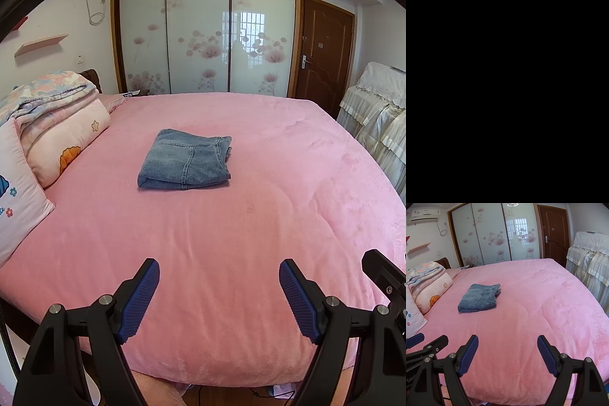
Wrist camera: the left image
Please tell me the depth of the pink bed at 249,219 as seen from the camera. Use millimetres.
The pink bed at 249,219 sits about 464mm away.
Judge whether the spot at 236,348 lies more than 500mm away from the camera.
no
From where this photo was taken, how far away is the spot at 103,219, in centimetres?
Depth: 49.3cm.
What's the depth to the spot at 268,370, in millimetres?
Estimated at 227mm.
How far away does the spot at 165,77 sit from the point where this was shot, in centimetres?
197.4cm.
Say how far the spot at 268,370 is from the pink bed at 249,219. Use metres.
The distance is about 0.348m.
